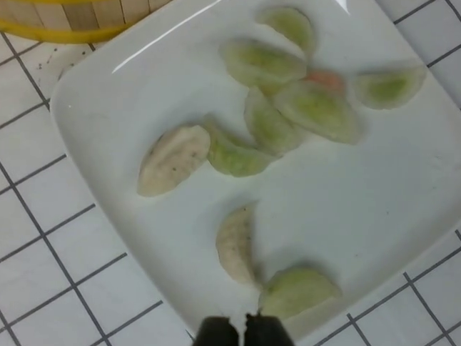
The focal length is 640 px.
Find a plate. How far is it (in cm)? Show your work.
Position in the image: (363, 203)
Endpoints: (172, 2), (369, 292)
Apparent span = sqrt((369 - 172)^2 + (292 - 2)^2) = 351 px
Actual span ≈ 23.2 cm
Distance from the camera = focal length * actual span / apparent span = 640 * 23.2 / 351 = 42.3 cm
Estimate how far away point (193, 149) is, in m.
0.412
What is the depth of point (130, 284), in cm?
42.2
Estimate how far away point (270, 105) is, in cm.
41.7
